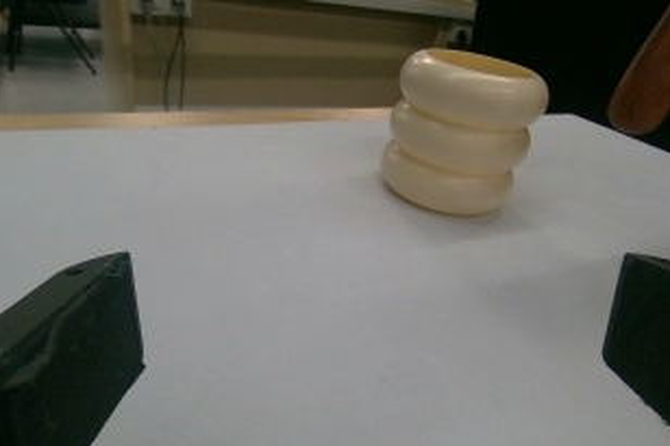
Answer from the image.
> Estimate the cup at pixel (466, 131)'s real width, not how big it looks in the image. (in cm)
Around 9.9 cm.
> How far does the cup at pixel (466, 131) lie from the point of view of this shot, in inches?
Around 12.4 in.
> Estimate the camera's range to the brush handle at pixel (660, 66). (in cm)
Around 25.0 cm.
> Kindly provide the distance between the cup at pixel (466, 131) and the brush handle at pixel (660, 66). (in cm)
Around 10.8 cm.
